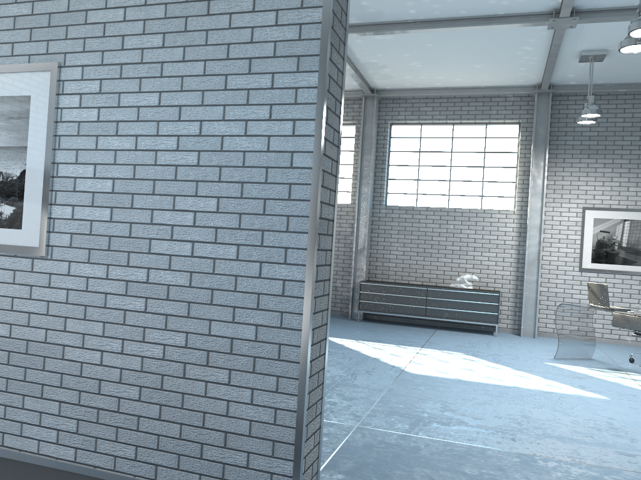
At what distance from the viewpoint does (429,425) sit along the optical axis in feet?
13.1

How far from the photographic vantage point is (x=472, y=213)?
366 inches

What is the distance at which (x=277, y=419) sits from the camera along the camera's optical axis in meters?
2.47

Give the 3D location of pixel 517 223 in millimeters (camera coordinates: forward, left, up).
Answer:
(9075, -3219, 271)

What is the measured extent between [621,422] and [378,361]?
248 cm

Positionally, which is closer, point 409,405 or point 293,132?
point 293,132

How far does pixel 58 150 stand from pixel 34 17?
29.2 inches

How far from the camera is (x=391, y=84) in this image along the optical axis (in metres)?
9.25

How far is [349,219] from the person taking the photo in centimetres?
994

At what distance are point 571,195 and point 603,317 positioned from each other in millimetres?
1969

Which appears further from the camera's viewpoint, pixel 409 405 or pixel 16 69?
pixel 409 405

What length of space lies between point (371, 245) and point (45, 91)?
7349 millimetres

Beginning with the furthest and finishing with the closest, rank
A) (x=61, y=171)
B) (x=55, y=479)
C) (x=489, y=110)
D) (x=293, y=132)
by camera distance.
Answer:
1. (x=489, y=110)
2. (x=61, y=171)
3. (x=293, y=132)
4. (x=55, y=479)

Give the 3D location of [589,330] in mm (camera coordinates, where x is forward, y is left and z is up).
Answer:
(7141, -3467, -1164)

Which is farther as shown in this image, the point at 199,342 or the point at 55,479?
the point at 199,342

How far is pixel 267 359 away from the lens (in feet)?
8.18

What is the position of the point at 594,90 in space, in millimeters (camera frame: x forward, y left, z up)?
(8549, -4227, 2309)

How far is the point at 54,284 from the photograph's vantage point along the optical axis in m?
2.86

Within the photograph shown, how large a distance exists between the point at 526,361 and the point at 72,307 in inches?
217

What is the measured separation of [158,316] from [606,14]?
5.84 metres

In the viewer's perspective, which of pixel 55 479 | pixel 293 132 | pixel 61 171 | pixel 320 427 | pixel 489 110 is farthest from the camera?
pixel 489 110

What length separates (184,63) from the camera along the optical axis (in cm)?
267

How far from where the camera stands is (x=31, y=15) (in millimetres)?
2961
